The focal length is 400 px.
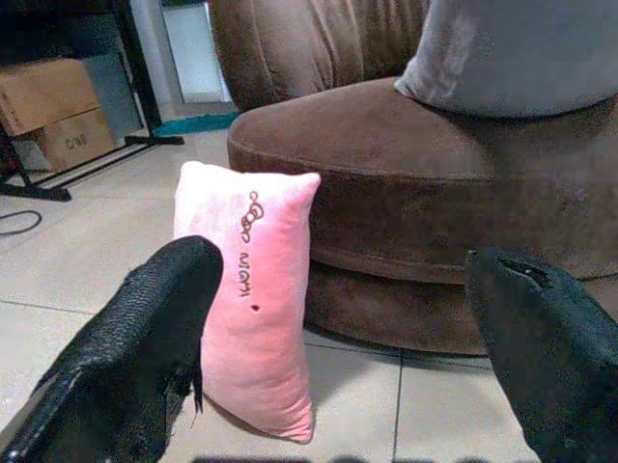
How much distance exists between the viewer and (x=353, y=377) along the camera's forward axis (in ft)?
2.13

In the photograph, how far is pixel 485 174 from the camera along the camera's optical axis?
1.446 feet

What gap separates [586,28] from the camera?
36.4 cm

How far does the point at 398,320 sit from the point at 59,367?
22.69 inches

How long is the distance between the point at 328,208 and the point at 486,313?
1.431 ft

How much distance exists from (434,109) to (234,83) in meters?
0.38

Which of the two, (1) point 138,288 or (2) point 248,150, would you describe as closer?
(1) point 138,288

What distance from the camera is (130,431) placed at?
62 millimetres

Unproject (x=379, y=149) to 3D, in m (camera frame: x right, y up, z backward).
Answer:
(0.078, 0.100, -0.475)

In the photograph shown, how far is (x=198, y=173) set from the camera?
1.880ft

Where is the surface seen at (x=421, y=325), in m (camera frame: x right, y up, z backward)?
(0.159, -0.140, -0.589)

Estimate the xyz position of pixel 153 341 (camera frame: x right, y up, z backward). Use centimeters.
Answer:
(-2.7, -1.8, -6.4)

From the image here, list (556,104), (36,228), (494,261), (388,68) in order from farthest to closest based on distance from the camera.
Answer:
(36,228) → (388,68) → (556,104) → (494,261)

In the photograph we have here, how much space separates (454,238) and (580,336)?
0.44m

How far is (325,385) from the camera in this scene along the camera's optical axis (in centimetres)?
64.1

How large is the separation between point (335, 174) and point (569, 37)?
27.0cm

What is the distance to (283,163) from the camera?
0.54 m

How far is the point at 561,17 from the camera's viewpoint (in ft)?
1.17

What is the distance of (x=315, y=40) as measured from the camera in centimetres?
77.0

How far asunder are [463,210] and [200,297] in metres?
0.42

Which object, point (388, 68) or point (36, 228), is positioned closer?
point (388, 68)

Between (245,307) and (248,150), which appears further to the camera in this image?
(248,150)

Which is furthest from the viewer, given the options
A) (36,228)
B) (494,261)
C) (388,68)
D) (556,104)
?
(36,228)
